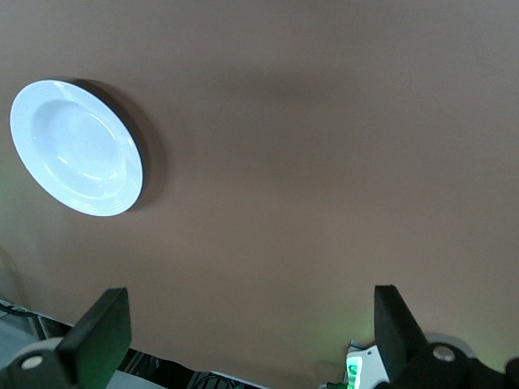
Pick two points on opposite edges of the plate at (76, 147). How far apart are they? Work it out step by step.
True span ≈ 22.2 cm
Opposite edges: (19, 91), (133, 205)
Span in the image = √((133 - 19)² + (205 - 91)²) = 161 px
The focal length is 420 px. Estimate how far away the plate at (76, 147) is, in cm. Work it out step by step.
Depth = focal length · true span / span in the image = 420 · 22.2 / 161 = 57.9 cm
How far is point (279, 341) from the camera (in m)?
0.708
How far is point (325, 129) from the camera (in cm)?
49.7
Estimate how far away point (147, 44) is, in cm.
51.8
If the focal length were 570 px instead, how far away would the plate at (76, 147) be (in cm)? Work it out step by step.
Depth = focal length · true span / span in the image = 570 · 22.2 / 161 = 78.6 cm
